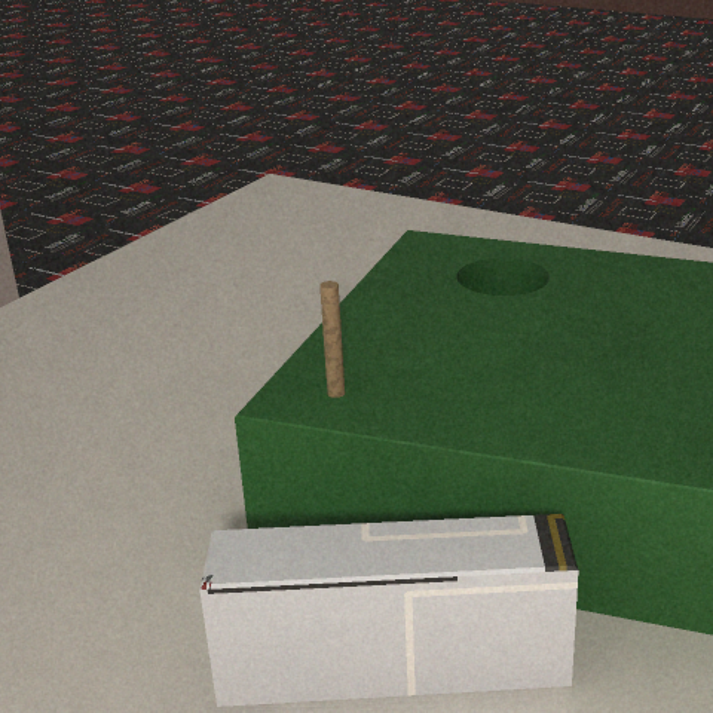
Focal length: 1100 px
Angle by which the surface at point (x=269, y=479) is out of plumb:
0 deg
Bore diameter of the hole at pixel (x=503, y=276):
33 millimetres
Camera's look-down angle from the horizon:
28 deg
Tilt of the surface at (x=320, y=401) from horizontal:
1 deg
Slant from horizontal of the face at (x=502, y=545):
0 deg
